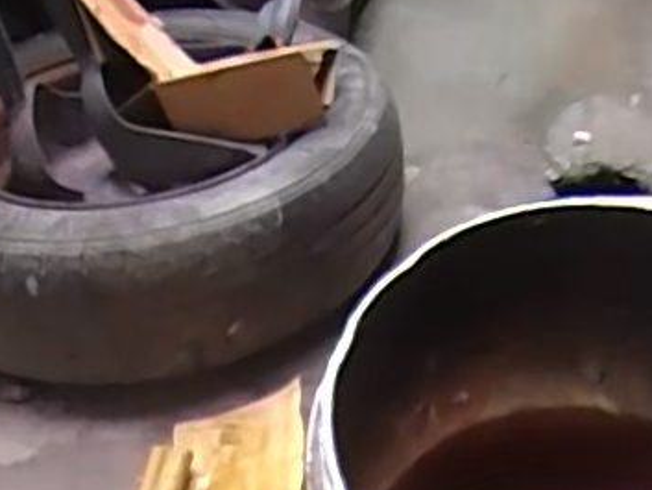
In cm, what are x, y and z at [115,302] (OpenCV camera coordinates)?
(-20.3, 5.5, 103.2)

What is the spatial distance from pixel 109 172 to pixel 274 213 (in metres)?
0.296

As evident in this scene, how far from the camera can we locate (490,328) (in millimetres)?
698

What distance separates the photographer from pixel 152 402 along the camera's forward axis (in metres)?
1.093

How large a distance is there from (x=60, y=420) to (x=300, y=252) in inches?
11.59

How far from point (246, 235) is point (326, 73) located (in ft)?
0.711

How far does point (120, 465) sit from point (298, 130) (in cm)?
38.0

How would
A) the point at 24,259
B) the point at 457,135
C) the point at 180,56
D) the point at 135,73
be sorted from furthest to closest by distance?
the point at 457,135, the point at 180,56, the point at 135,73, the point at 24,259

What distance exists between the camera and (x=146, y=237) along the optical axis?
38.82 inches

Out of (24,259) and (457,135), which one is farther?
(457,135)

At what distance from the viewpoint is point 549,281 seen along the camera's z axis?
65.6cm

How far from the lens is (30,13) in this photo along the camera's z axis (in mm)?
1192

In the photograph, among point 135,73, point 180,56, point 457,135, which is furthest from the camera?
point 457,135

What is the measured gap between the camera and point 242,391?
107.5 centimetres

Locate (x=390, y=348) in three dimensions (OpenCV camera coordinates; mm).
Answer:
(40, 64, 655)

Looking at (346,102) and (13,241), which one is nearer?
(13,241)

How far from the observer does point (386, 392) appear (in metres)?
0.668

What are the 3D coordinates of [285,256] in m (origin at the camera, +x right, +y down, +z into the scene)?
(-0.040, 0.011, 1.044)

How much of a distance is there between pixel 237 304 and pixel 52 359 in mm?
205

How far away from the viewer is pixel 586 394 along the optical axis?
717mm

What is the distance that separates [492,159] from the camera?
1.445 m

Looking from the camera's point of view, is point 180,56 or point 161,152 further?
point 180,56

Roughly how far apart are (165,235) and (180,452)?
19.9 cm
